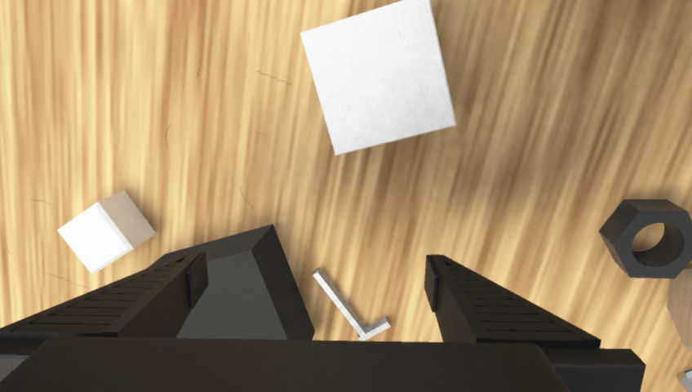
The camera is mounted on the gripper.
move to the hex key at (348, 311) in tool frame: Right 1.0 cm / down 4.0 cm / forward 4.2 cm.
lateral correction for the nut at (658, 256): Right 12.5 cm.
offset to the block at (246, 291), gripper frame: Left 2.9 cm / down 2.0 cm / forward 2.3 cm.
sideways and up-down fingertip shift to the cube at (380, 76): Right 2.0 cm / up 6.0 cm.
